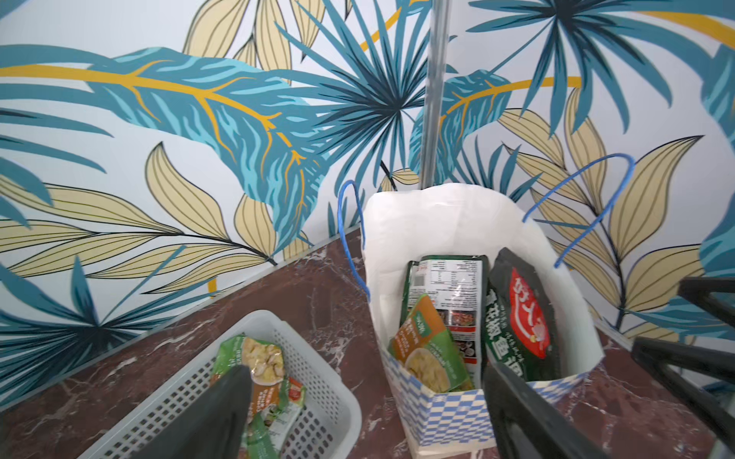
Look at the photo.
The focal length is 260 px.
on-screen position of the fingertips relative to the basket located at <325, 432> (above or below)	above
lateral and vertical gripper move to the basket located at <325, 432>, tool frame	67 millimeters left, then 375 millimeters down
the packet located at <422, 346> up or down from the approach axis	down
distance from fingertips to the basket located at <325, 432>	416 millimeters
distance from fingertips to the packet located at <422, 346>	355 millimeters
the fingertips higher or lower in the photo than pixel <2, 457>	higher
